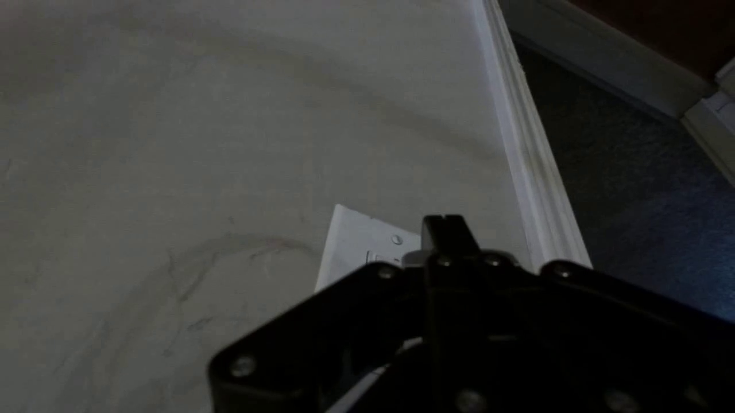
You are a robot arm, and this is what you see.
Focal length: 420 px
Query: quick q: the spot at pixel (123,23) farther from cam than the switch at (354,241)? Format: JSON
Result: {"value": true}
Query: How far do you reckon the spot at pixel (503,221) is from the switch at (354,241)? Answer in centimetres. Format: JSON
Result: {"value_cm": 13.6}
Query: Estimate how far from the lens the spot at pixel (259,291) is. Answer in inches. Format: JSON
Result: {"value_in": 7.7}
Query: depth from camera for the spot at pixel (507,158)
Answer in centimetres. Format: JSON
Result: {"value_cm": 38.9}
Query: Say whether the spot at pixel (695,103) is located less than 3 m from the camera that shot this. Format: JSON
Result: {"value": true}
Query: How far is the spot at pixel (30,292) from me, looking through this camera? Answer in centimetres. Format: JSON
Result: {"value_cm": 15.8}
